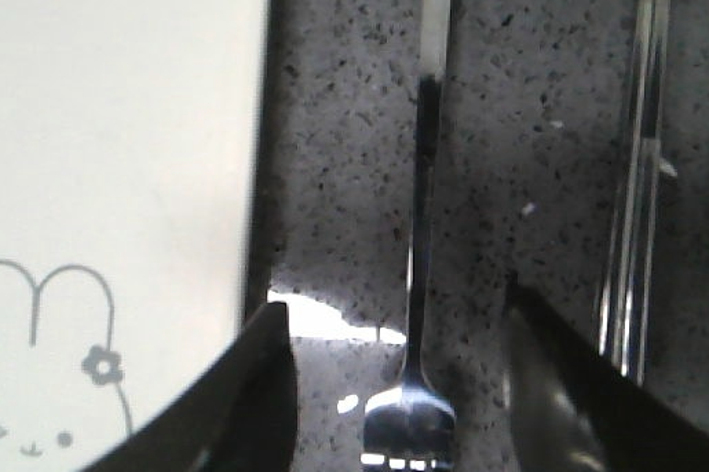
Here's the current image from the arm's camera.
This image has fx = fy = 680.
- How far is the fork at <410, 419> laterally from where the fingertips are?
- Right: 0.3 cm
- Compute the distance along the gripper's forward axis from the finger tips to the fork at <410, 419>.
- ~4.5 cm
- Which way, up or down in its own camera frame, should the end effector shift to point directly at the fork at <410, 419>?
- Down
